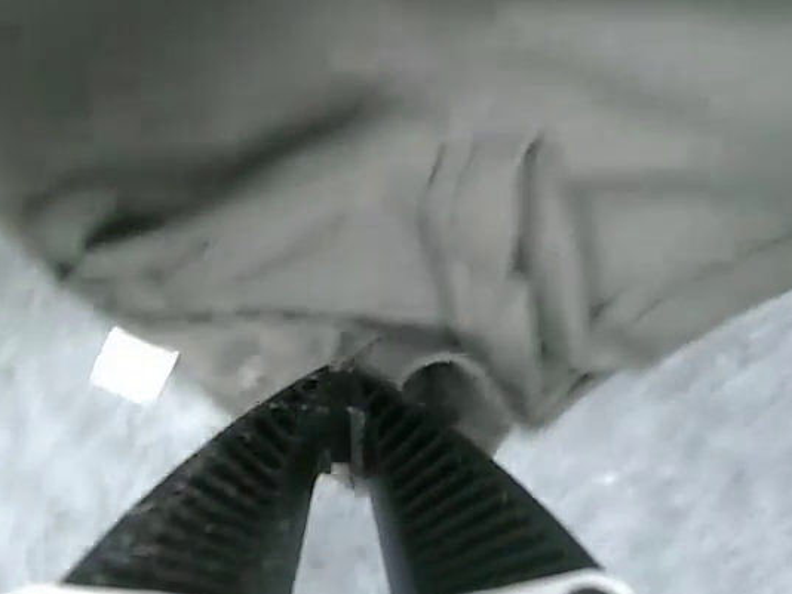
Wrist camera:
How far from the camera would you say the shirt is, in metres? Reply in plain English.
Close to 0.156 m.
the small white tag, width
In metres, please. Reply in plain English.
0.018 m
